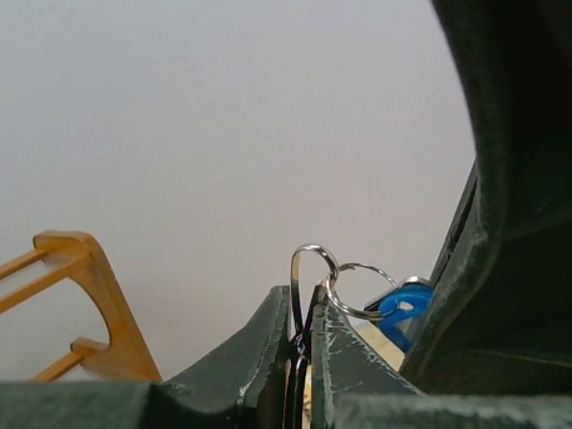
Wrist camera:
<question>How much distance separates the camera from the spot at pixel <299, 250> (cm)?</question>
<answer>About 69.6 centimeters</answer>
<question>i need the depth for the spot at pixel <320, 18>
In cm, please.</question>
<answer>About 64.6 centimeters</answer>
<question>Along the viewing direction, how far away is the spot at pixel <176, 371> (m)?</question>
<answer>About 0.679 meters</answer>
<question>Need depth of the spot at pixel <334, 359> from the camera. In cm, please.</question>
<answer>About 9.0 centimeters</answer>
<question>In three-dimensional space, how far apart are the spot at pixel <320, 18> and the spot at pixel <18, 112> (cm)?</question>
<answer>About 37.9 centimeters</answer>
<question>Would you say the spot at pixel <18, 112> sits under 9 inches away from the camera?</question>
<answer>No</answer>
